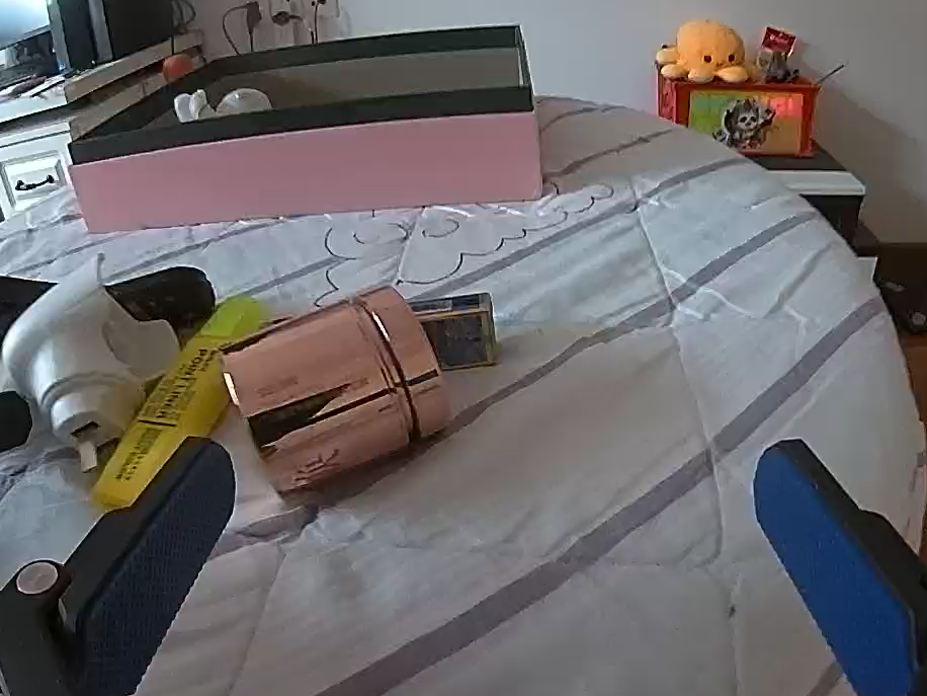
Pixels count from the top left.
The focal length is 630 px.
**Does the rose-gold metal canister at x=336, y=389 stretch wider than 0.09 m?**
no

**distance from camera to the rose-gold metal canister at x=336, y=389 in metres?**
Depth: 0.149 m.

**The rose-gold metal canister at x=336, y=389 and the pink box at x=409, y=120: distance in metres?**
Around 0.185 m, point to point.

